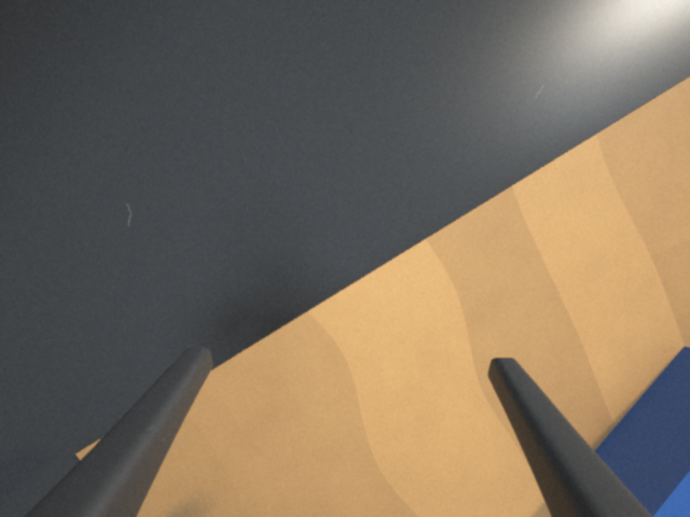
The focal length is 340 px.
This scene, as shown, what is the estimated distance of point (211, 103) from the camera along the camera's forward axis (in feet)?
0.422

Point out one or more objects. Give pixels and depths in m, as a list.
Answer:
- block [656, 443]: 0.159 m

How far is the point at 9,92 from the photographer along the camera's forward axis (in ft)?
0.377

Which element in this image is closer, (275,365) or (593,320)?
(275,365)

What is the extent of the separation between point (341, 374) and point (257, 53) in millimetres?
134

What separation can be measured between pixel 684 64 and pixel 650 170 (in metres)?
0.060

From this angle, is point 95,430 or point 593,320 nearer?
point 95,430

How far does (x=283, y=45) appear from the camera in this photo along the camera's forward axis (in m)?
0.133

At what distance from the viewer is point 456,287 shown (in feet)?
0.502

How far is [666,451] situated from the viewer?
154 millimetres

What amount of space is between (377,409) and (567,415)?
0.332ft

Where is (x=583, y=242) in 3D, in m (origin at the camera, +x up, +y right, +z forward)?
(0.008, 0.118, 0.167)

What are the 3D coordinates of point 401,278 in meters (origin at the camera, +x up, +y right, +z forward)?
(-0.009, 0.025, 0.147)

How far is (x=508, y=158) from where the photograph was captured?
15.7 centimetres

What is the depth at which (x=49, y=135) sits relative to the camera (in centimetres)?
11.8

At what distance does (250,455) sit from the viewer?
0.449 ft

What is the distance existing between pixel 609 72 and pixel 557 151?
49mm

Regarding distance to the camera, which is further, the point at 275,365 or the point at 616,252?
the point at 616,252
